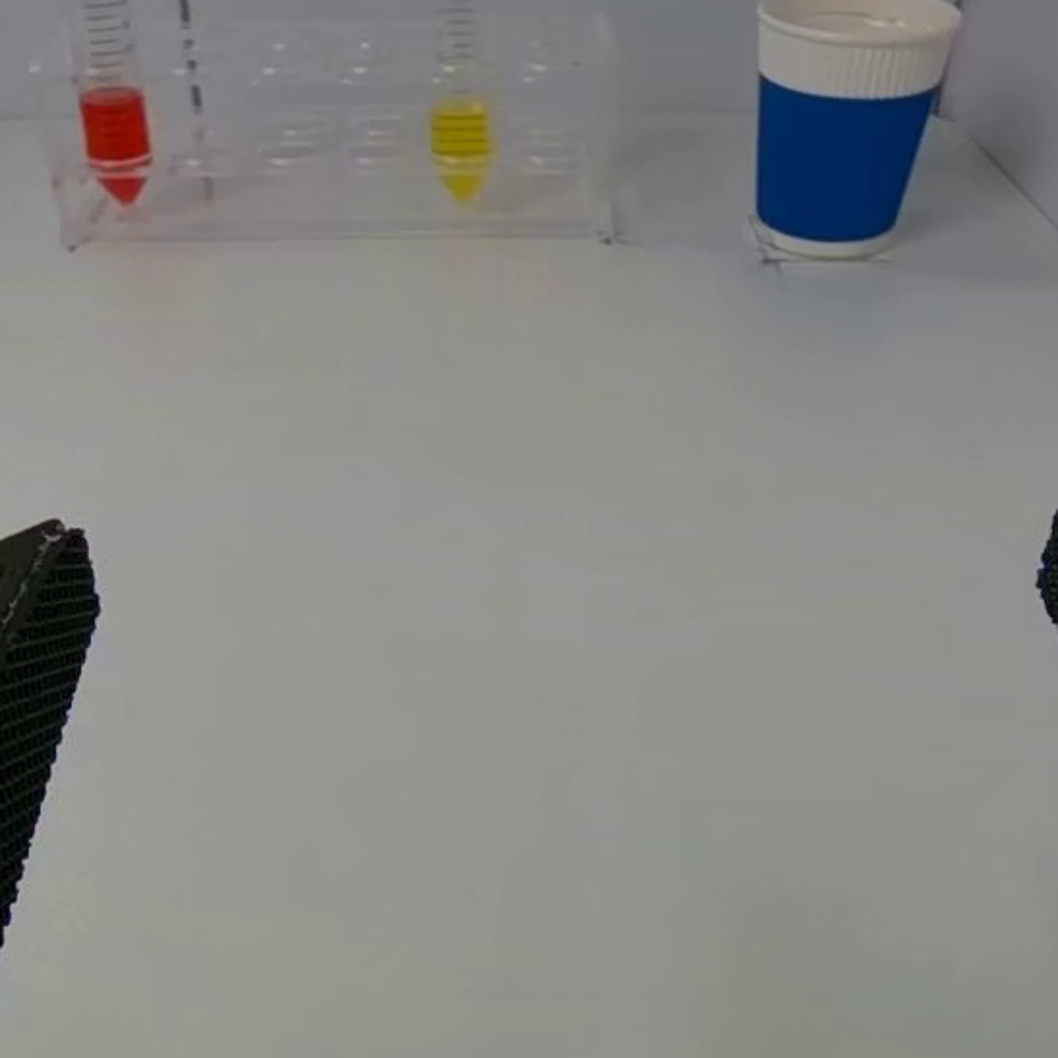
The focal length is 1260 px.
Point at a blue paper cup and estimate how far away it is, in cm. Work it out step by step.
Position in the image: (844, 118)
Endpoints: (758, 121), (923, 124)
Apparent span = sqrt((923 - 758)**2 + (124 - 121)**2) = 165 px
Physical span ~ 6.2 cm
Depth = focal length * physical span / apparent span = 1260 * 6.2 / 165 = 47.3 cm
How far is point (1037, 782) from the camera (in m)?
0.29
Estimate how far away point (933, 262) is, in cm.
51.6
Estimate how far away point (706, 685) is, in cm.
31.4
